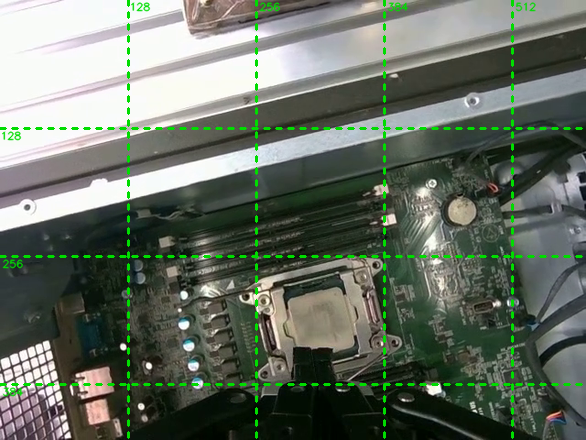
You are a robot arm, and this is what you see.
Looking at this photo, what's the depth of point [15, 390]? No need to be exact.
19 cm

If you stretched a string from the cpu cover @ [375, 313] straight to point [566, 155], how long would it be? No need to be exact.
18 cm

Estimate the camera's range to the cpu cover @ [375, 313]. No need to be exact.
25 cm

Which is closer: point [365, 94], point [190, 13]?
point [365, 94]

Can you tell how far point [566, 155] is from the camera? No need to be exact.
26 cm

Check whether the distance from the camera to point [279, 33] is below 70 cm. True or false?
true

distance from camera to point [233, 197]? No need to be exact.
25 cm

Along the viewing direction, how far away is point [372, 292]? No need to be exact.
25 cm

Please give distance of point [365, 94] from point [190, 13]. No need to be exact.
23 cm

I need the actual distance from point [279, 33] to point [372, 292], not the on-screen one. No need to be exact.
21 cm

